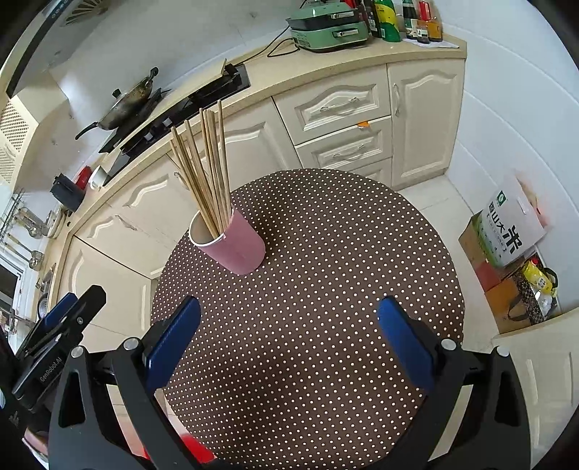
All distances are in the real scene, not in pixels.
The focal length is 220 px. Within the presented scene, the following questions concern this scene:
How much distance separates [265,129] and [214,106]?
191 millimetres

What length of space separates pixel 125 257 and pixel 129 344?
4.303ft

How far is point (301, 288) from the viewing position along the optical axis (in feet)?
1.057

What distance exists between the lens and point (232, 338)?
315 mm

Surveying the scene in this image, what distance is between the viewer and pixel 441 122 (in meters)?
0.723

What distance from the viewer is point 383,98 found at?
624 millimetres

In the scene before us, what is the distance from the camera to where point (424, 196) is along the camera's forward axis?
1048 mm

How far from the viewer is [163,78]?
31.71 inches

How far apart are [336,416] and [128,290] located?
1.344 meters

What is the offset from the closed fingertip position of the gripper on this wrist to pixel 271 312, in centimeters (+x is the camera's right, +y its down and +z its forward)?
(-2.7, 7.8, 18.9)

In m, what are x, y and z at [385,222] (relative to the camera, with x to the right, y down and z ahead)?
(0.152, -0.020, 0.324)

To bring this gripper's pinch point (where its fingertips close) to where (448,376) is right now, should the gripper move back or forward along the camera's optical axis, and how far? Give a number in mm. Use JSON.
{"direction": "back", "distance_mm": 79}

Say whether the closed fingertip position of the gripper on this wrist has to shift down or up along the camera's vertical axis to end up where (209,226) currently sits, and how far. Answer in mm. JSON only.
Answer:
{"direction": "up", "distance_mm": 51}

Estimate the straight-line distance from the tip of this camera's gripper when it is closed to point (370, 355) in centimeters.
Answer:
19.4

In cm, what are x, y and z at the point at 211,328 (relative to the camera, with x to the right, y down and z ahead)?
(-12.9, 15.6, 33.4)

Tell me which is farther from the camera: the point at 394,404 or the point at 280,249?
the point at 280,249

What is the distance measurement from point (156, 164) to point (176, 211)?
25.8 cm

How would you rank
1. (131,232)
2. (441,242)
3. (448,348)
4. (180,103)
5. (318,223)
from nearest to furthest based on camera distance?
(448,348)
(441,242)
(318,223)
(180,103)
(131,232)

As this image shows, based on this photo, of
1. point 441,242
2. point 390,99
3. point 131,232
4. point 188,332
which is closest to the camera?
point 188,332

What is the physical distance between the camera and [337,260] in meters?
0.324

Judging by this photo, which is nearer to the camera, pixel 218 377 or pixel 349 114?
pixel 218 377

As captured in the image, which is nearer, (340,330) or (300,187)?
(340,330)

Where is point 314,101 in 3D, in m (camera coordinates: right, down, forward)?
(0.082, -0.426, 0.613)

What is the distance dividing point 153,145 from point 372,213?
0.742m

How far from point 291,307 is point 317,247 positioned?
0.334 feet

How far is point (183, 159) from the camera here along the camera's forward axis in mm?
282

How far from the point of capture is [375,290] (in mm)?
284
